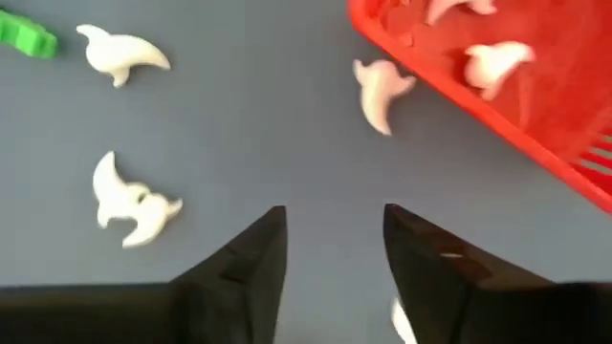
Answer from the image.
Find the gripper displacement, left-right and up-down in the camera view, that aligns it with the small white curved plastic trinket at (118, 52). Roughly is fine. Write numbers in words. Nine centimetres left; six centimetres up
Is the white ghost trinket at (128, 201) on the left or right of the gripper as seen in the photo? Left
What is the distance between the camera and the white ghost trinket at (128, 201)? Roughly is fine. Write numbers in words. Sixteen centimetres
How far must the jaws travel forward to reach the level of the small white curved plastic trinket at (118, 52)? Roughly is fine. Write numbers in words. Five centimetres
